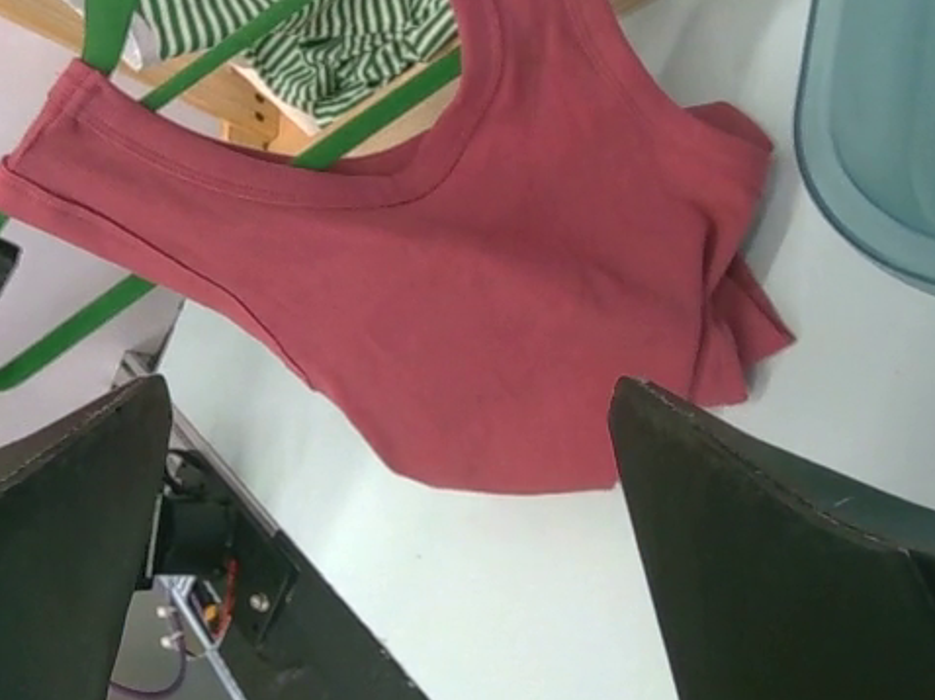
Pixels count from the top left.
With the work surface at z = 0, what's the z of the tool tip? Roughly 283 mm.
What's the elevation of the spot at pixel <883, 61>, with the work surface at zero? Roughly 44 mm.
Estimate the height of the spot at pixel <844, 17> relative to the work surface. Roughly 77 mm.
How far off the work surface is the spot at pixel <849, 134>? Roughly 71 mm.
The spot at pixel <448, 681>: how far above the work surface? Roughly 0 mm.
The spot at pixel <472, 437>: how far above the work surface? Roughly 88 mm.
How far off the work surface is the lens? Roughly 386 mm.
